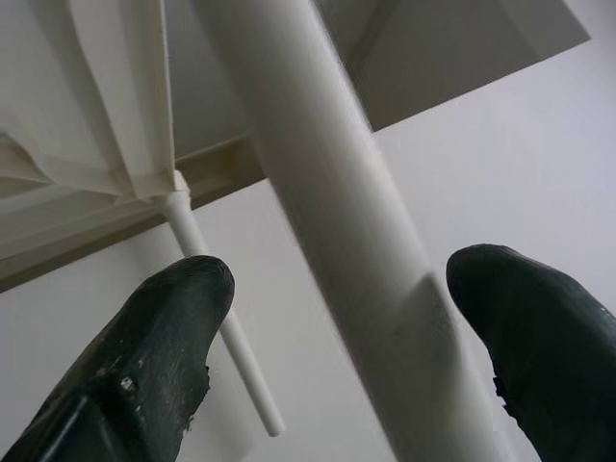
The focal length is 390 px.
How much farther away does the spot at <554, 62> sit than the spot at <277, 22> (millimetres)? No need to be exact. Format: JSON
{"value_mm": 764}
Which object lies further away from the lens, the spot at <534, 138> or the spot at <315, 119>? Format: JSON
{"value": "spot at <534, 138>"}
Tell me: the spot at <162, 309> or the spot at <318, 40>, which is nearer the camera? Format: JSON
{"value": "spot at <162, 309>"}
